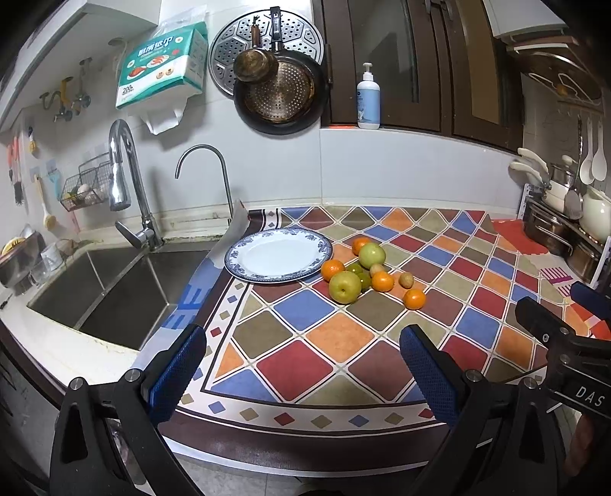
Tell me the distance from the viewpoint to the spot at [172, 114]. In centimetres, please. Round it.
Approximately 44 centimetres.
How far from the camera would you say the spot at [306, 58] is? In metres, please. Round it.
Approximately 0.40 metres.
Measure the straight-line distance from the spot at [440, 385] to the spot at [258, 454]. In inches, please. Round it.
Approximately 8 inches.
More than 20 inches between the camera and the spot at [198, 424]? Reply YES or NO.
NO.
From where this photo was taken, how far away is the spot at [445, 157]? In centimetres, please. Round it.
Approximately 52 centimetres.
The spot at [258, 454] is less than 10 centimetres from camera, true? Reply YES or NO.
NO.
